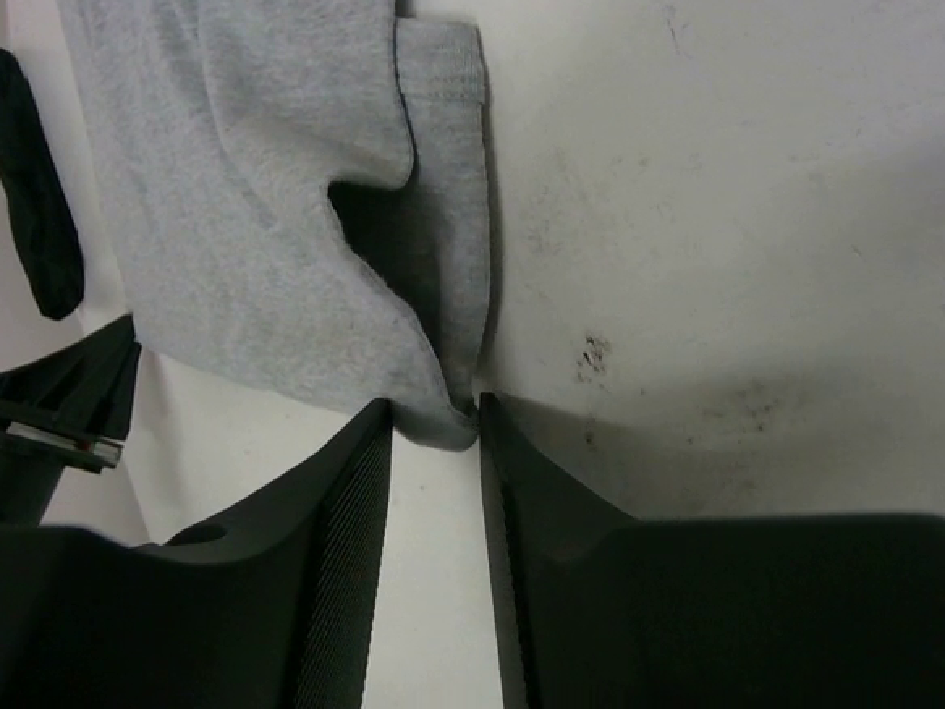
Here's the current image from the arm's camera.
The approach depth from the fingertips to the grey fabric at [235, 52] is about 10.0 cm.
Horizontally, the grey fabric at [235, 52] is offset from the gripper to the left.
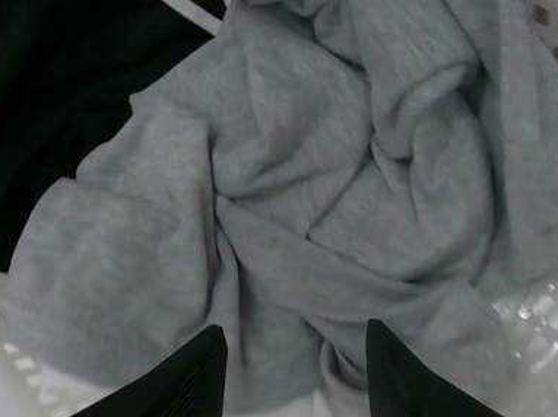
The approach depth from the fingertips to the grey fabric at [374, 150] is about 11.0 cm.
Horizontally, the grey fabric is offset from the gripper to the right.
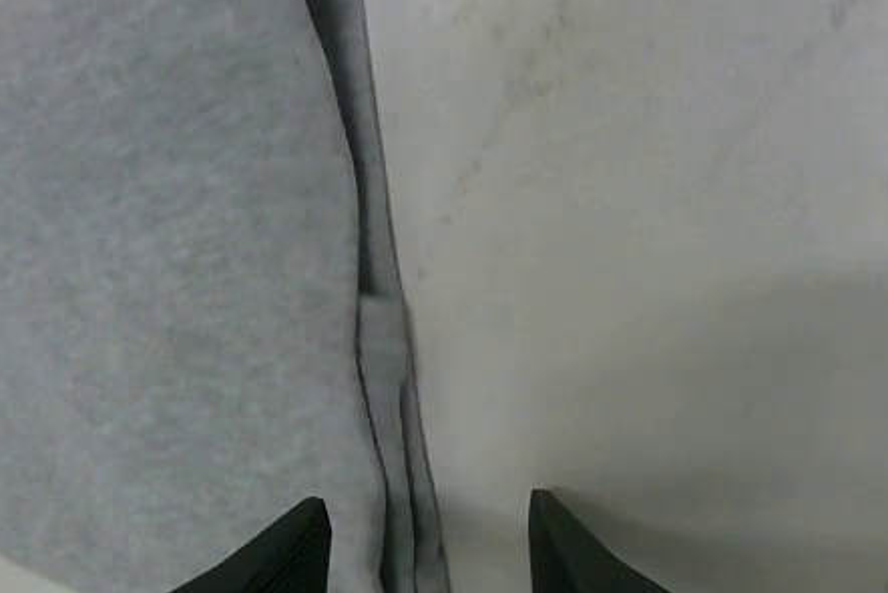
The approach depth from the fingertips to the grey fabric at [81, 212] is about 10.9 cm.
Horizontally, the grey fabric at [81, 212] is offset from the gripper to the left.
